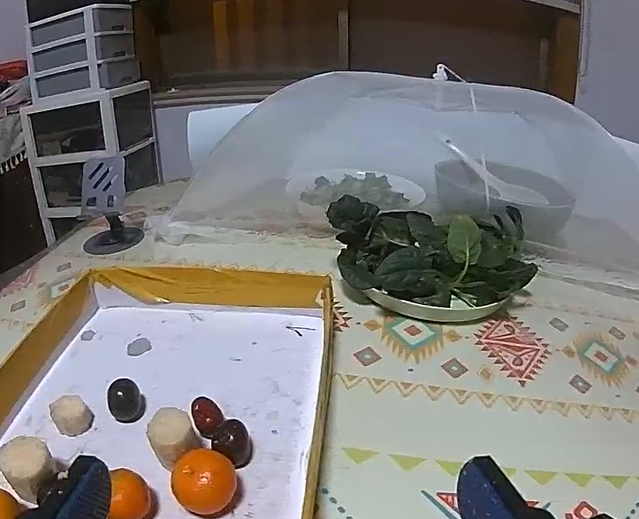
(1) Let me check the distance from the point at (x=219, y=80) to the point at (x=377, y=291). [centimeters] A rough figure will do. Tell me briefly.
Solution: Somewhere around 147 cm.
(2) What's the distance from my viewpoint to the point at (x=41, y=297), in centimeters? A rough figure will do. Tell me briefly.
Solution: Depth: 44 cm.
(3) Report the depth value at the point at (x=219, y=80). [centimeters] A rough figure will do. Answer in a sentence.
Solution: I'd estimate 162 cm.
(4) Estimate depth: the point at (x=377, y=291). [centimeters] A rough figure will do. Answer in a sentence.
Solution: The camera is 41 cm from the point at (x=377, y=291).
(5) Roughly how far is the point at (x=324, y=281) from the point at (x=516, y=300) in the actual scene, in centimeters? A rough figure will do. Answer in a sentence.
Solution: It comes to 21 cm.
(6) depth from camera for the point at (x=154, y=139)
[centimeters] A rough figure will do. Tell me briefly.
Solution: Somewhere near 159 cm.
